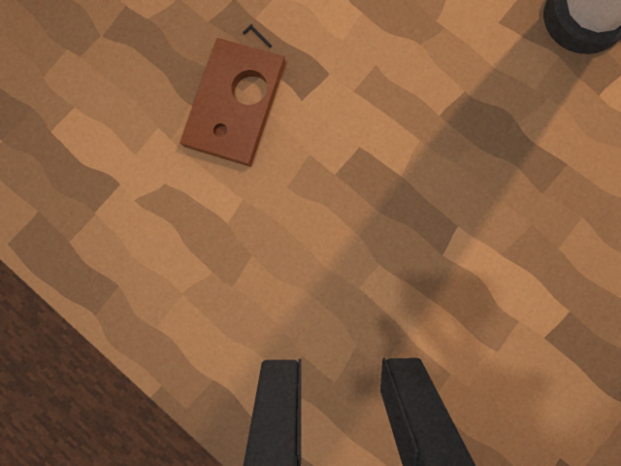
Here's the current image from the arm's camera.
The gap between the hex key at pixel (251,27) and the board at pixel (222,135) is 1.2 centimetres.
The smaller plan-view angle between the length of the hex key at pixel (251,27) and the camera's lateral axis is 47°.
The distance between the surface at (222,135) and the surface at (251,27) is 13.0 centimetres.
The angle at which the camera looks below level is 85°.
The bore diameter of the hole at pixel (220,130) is 1.5 centimetres.
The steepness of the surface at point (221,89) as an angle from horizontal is 0°.
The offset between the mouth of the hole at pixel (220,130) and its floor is 0.7 centimetres.
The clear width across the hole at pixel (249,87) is 4.0 centimetres.
